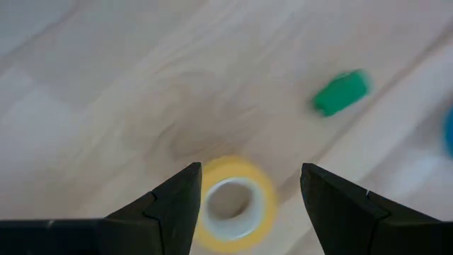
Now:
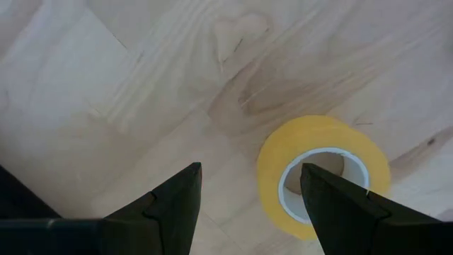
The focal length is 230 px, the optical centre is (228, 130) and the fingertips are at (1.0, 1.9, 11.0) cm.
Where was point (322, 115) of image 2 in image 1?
[229, 155]
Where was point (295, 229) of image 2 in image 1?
[221, 247]
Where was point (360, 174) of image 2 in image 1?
[256, 199]
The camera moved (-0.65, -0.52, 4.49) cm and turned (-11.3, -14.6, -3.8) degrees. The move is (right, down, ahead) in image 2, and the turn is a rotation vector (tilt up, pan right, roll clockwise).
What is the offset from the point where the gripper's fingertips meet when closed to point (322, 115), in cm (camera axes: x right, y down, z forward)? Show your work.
Match in image 1: (229, 155)
Lens distortion: small
Corrected for the turn = (229, 155) rotated by (11.3, 14.6, 3.8) degrees = (289, 111)
Shift in x = 289 - 322 = -33 px
Pixels from centre = 289 - 228 = 61 px
Depth = (focal length × move right - pixels from centre × move ahead) / shift = (230 × (-0.65) - 61 × 4.49) / (-33) = (-149.5 - 273.89) / (-33) = -423.39 / (-33) = 12.8 cm
Right of the camera = (x - centre x) × depth / focal length = (322 - 228) × 12.8 / 230 = 5.2 cm
Down from the camera = (y - centre y) × depth / focal length = (115 - 130) × 12.8 / 230 = -0.8 cm
From the fingertips = (right, down, depth) - fingertips = (5.2, -0.8, 12.8) - (1.0, 1.9, 11.0) = (4.2, -2.7, 1.8) cm
Between the fingers? no
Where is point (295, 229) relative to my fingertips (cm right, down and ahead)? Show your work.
Match in image 1: (221, 247)
Lens distortion: small
Corrected for the turn = (221, 247) rotated by (11.3, 14.6, 3.8) degrees = (273, 197)
Shift in y = 197 - 229 = -32 px
Pixels from centre = 197 - 130 = 67 px
Depth = (focal length × move down - pixels from centre × move ahead) / shift = (230 × (-0.52) - 67 × 4.49) / (-32) = (-119.6 - 300.83) / (-32) = -420.43 / (-32) = 13.1 cm
Right of the camera = (x - centre x) × depth / focal length = (295 - 228) × 13.1 / 230 = 3.8 cm
Down from the camera = (y - centre y) × depth / focal length = (229 - 130) × 13.1 / 230 = 5.6 cm
From the fingertips = (right, down, depth) - fingertips = (3.8, 5.6, 13.1) - (1.0, 1.9, 11.0) = (2.8, 3.7, 2.1) cm
Between the fingers? no
